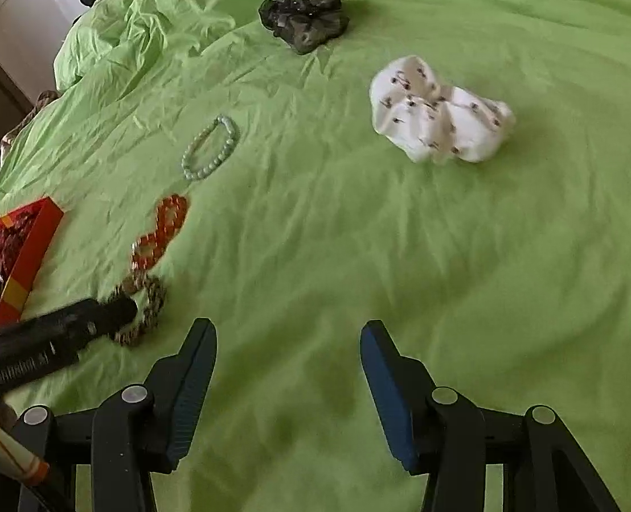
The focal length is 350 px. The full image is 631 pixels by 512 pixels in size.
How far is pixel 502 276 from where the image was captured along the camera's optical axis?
0.15m

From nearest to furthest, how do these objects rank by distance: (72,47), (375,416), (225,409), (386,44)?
(375,416)
(225,409)
(386,44)
(72,47)

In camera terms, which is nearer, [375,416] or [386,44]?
[375,416]

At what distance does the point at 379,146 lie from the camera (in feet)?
0.71

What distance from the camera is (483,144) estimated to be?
150 millimetres

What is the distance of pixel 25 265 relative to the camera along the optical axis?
0.27m

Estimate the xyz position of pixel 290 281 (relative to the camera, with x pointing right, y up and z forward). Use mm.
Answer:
(-13, -14, 184)

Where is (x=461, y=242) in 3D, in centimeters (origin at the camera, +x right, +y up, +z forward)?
(7.2, 0.6, 16.2)

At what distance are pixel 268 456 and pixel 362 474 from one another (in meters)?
0.04

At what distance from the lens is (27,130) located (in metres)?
0.54

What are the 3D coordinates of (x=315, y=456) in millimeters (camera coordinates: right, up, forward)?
(2, -84, 129)

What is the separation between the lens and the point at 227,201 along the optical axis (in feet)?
0.76

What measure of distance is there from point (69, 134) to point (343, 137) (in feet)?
1.67

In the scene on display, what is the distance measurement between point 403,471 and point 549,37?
1.107 feet

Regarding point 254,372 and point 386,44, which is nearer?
point 254,372

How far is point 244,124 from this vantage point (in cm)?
28.2

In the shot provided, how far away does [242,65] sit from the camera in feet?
1.18

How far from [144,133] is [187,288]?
0.24 meters

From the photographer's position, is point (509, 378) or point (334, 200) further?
point (334, 200)

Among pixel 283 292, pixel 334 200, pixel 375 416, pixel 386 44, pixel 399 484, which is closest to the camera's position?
pixel 399 484

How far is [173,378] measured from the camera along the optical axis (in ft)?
0.27

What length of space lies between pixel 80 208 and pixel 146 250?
163 millimetres

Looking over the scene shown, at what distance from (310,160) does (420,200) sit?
0.08 metres
